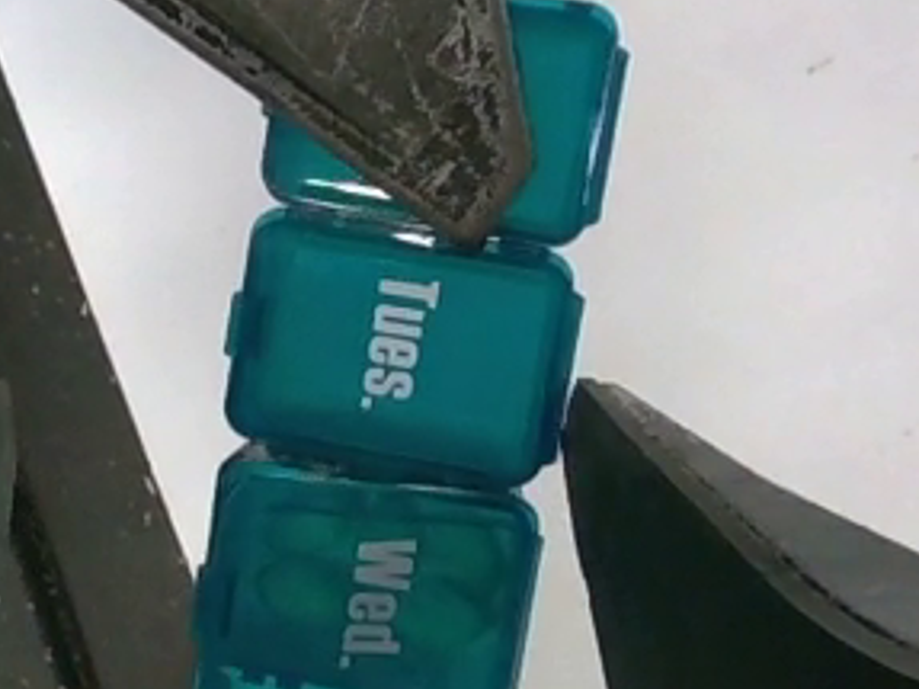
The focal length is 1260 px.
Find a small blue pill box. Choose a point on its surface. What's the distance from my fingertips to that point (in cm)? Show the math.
Where the fingertips would meet: at (285, 408), depth ≈ 14.9 cm
Small blue pill box: at (357, 600), depth ≈ 14.3 cm
Ahead = object depth − fingertip depth = 14.3 − 14.9 = -0.6 cm
Right of the fingertips ≈ 0.8 cm
Down from the fingertips ≈ 2.1 cm
Distance = √(ahead² + right² + down²) = √((-0.6)² + 0.8² + 2.1²) = 2.3 cm
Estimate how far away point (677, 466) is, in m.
0.11
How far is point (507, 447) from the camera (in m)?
0.14
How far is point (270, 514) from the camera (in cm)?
14.3
